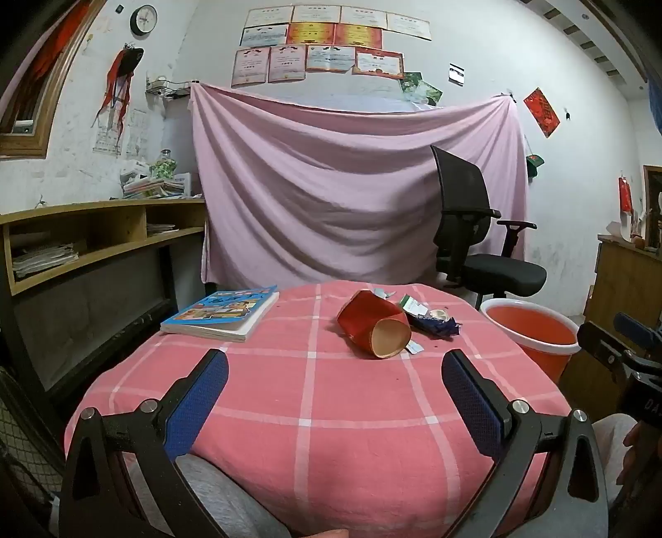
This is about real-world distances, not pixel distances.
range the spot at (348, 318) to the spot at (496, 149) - 1456 mm.
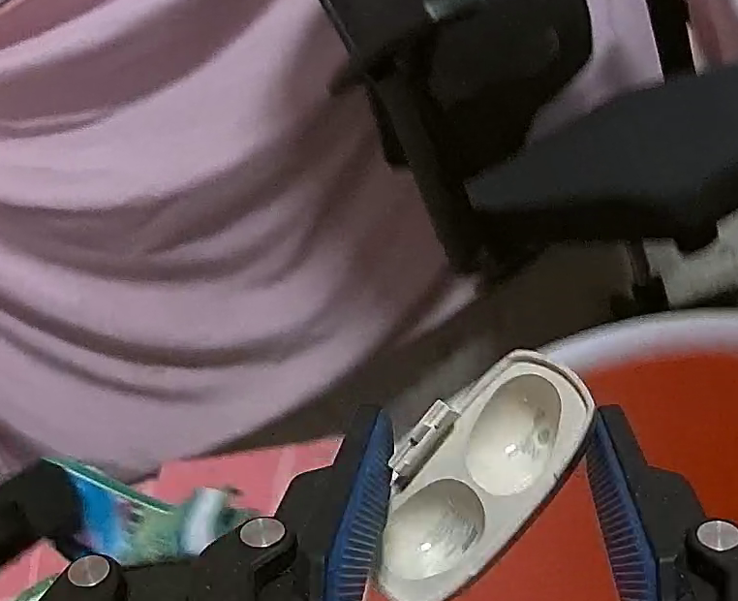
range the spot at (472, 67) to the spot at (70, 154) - 719 mm.
